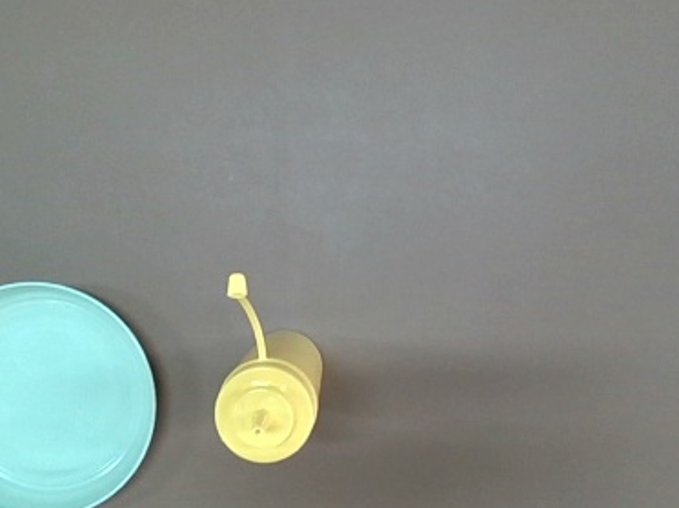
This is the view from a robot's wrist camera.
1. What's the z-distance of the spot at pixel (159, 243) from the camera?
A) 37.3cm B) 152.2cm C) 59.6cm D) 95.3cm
C) 59.6cm
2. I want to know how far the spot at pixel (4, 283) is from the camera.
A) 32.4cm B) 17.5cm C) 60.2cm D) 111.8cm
C) 60.2cm
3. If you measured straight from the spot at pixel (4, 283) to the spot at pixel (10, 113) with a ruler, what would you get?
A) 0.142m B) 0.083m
A) 0.142m
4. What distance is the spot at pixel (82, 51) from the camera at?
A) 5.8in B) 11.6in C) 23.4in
C) 23.4in
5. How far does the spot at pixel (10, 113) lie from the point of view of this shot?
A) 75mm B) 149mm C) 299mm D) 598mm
D) 598mm
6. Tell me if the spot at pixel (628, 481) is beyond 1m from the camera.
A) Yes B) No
B) No
